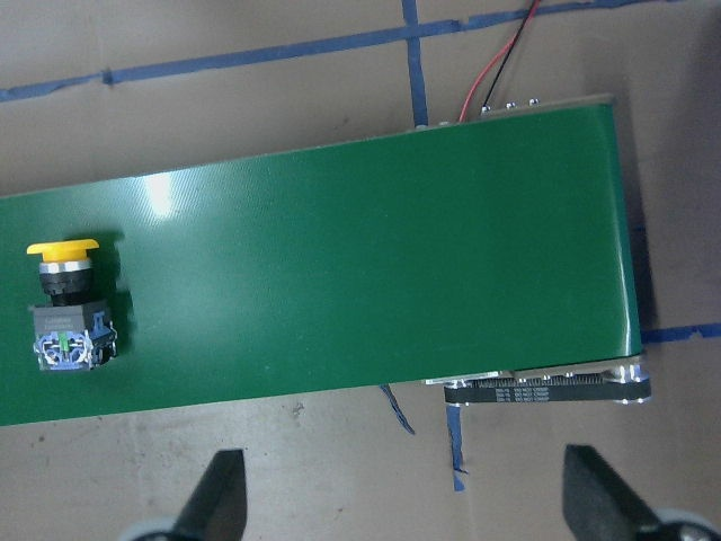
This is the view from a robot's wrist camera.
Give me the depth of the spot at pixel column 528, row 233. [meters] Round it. 0.32 m.
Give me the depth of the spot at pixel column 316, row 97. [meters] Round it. 0.39 m.
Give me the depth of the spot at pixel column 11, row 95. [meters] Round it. 0.41 m.
